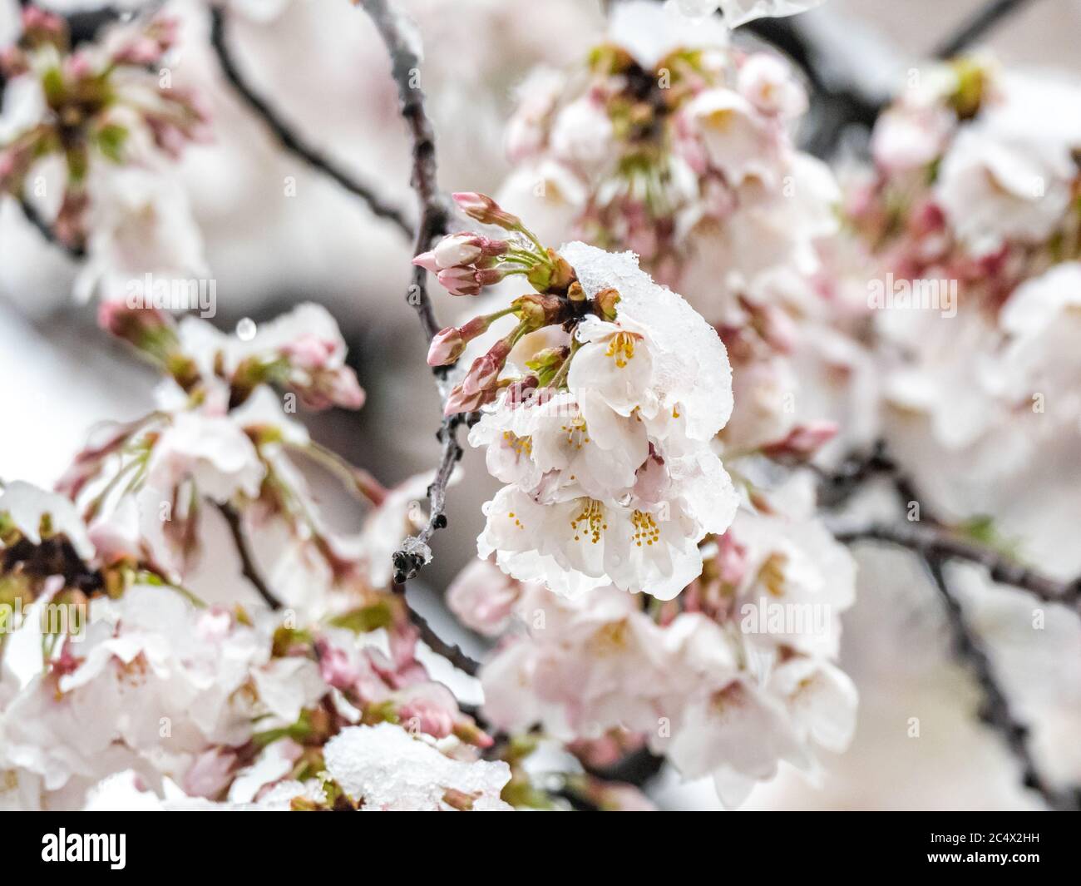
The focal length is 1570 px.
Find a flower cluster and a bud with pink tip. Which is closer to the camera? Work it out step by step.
Flower cluster: pixel (597, 422), depth ≈ 30.7 cm
Bud with pink tip: pixel (802, 440), depth ≈ 44.1 cm
Comparison: 30.7 < 44.1
Closer to the camera: flower cluster
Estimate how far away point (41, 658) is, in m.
0.401
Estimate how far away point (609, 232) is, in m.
0.441
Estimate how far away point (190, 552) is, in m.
0.426
